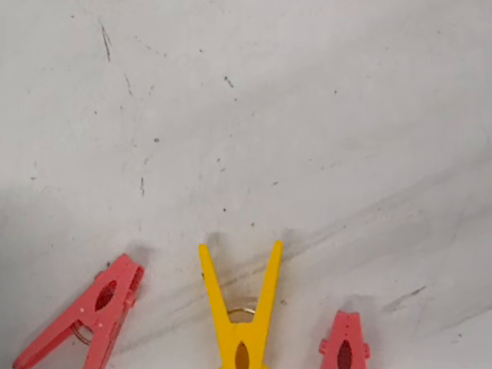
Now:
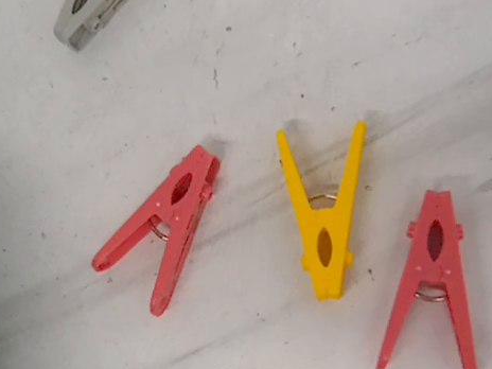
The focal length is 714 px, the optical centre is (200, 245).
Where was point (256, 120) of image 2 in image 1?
[180, 230]
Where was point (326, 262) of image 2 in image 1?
out of view
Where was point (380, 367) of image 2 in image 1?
out of view
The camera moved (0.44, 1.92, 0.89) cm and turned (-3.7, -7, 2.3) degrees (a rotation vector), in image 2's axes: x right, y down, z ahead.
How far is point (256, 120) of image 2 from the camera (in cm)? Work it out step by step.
Match in image 1: (180, 230)
Lens distortion: small, but non-square pixels can throw off triangulation
Depth by eye ≈ 25.7 cm
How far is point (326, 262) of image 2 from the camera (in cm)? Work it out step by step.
Match in image 1: out of view, so can't triangulate
Depth by eye ≈ 23.6 cm
